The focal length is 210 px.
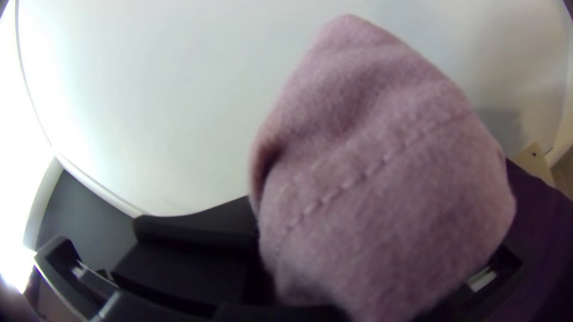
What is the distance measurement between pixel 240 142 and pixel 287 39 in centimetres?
20.8

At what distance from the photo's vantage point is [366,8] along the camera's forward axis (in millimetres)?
190

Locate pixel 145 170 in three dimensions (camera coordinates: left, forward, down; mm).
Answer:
(448, 530, 108)

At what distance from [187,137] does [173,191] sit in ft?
1.128

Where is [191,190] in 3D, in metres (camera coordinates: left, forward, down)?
(0.293, 0.566, 0.165)

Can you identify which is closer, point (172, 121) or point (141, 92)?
point (141, 92)

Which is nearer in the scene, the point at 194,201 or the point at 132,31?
the point at 132,31

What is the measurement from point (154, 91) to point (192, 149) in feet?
0.501

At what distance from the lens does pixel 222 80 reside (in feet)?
0.887

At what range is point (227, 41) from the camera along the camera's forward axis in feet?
0.753

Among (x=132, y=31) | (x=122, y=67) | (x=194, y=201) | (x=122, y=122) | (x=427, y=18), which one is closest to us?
(x=427, y=18)

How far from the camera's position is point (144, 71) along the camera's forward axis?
10.51 inches

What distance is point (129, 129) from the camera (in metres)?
0.384

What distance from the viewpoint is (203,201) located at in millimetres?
616

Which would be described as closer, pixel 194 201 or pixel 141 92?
pixel 141 92

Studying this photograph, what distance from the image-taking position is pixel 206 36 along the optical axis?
0.746ft

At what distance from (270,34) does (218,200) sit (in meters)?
0.519

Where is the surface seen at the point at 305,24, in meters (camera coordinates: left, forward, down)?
(-0.021, 0.210, -0.130)

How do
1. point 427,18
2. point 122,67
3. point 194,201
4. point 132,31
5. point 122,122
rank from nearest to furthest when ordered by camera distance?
1. point 427,18
2. point 132,31
3. point 122,67
4. point 122,122
5. point 194,201

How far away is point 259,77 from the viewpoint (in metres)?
0.262

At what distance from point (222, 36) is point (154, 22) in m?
0.116

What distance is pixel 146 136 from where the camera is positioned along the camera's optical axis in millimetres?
395

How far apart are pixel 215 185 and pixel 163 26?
1.340 ft
